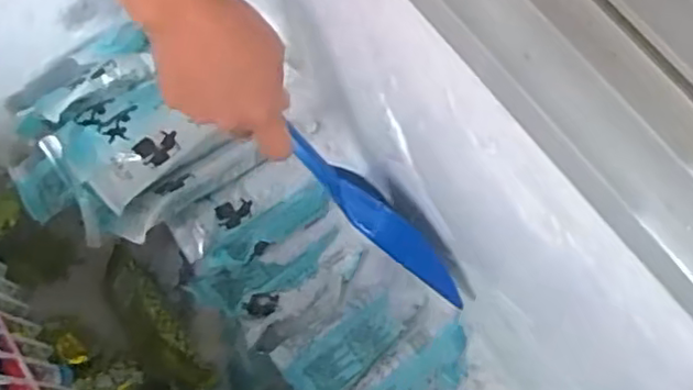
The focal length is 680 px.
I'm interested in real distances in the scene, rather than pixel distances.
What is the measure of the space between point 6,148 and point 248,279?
26.8 cm

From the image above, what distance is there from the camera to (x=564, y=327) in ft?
1.40

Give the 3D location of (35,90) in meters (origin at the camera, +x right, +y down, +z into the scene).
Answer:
(-0.281, -0.094, 0.639)

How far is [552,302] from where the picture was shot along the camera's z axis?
0.41m

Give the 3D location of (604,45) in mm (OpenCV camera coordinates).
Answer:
(106, -61, 279)

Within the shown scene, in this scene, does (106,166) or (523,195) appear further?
(106,166)

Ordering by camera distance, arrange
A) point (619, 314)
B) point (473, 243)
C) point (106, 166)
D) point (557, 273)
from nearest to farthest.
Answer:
point (619, 314), point (557, 273), point (473, 243), point (106, 166)

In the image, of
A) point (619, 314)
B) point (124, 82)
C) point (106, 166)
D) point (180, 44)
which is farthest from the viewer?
point (124, 82)

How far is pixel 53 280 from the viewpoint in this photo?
2.202 ft

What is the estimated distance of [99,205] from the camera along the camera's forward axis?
58.4cm

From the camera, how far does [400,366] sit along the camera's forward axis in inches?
24.03

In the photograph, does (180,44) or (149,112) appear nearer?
(180,44)

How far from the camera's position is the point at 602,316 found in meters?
0.36

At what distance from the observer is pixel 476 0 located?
0.31 m

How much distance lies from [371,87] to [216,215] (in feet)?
0.66

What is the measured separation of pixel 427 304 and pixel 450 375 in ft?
0.24

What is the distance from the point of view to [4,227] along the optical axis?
633 millimetres

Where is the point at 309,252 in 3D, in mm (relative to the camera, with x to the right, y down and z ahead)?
(-33, 52, 618)

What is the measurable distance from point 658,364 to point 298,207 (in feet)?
1.19

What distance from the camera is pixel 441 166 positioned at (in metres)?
0.45

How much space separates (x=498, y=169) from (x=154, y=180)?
30.0cm

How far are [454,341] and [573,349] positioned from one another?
213 mm

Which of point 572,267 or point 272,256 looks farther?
point 272,256
